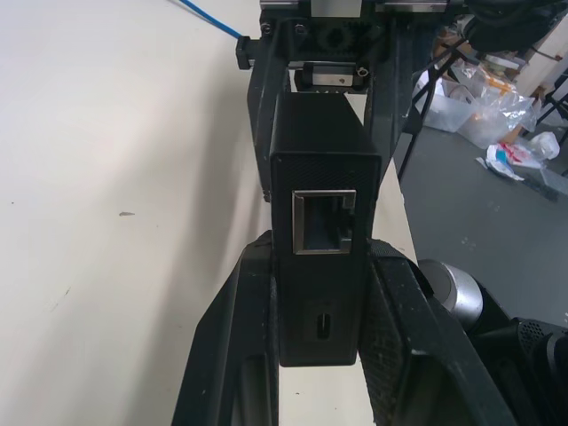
Is the surface at (x=452, y=291) set back farther from the camera than the surface at (x=298, y=121)?
Yep

What depth would a depth sensor at the camera report for the surface at (x=329, y=287)? (Unit: cm) A rough figure will do. Spell it out.
Eight centimetres

depth check: the surface at (x=153, y=292) vs the surface at (x=145, y=382), which is farther
The surface at (x=153, y=292)

Pick the farther one: the surface at (x=261, y=68) or the surface at (x=305, y=120).
The surface at (x=261, y=68)

dist the surface at (x=261, y=68) to the surface at (x=329, y=287)? (Unit: cm) A rough figure will do. Spell it out.
Ten centimetres

